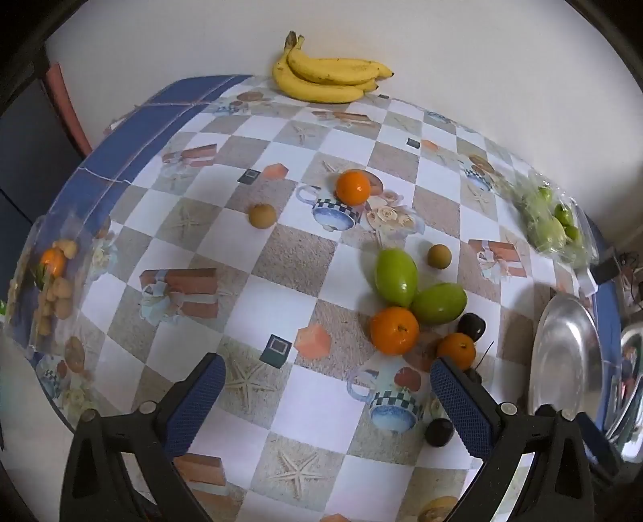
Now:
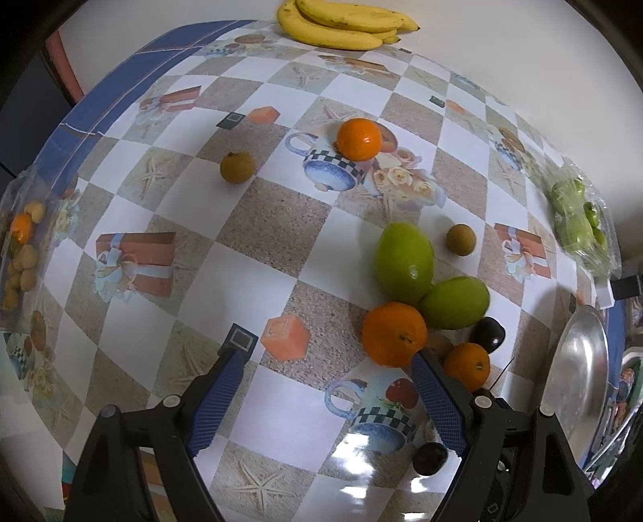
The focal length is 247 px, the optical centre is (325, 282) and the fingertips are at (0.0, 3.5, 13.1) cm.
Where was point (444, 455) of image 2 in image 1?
[450, 428]
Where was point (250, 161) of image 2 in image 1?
[270, 211]
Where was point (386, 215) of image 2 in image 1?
[379, 244]
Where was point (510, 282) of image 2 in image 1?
[488, 284]
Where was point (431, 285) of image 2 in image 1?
[418, 292]
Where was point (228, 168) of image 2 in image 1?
[254, 217]
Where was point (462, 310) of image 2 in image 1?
[446, 308]
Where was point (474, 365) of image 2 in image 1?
[459, 348]
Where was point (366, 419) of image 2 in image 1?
[381, 401]
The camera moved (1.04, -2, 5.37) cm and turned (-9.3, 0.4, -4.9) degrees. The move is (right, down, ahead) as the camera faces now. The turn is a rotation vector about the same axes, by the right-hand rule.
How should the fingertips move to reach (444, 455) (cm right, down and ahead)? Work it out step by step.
Same point in image 1: (450, 428)
Lens distortion: too large to triangulate
Depth by eye ≈ 12.8 cm
Right of the camera ≈ 8.4 cm
Down from the camera ≈ 12.2 cm
From the fingertips = (right, down, depth) - fingertips = (8.4, 12.2, 12.8) - (0.0, 3.5, 13.1) = (8.4, 8.7, -0.3) cm
Is that point where the fingertips would close? no
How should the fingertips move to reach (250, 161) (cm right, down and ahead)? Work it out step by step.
Same point in image 1: (270, 211)
Lens distortion: too large to triangulate
Depth by eye ≈ 15.9 cm
Right of the camera ≈ -5.5 cm
Down from the camera ≈ -8.8 cm
From the fingertips = (right, down, depth) - fingertips = (-5.5, -8.8, 15.9) - (0.0, 3.5, 13.1) = (-5.5, -12.3, 2.8) cm
Is that point where the fingertips would close? no
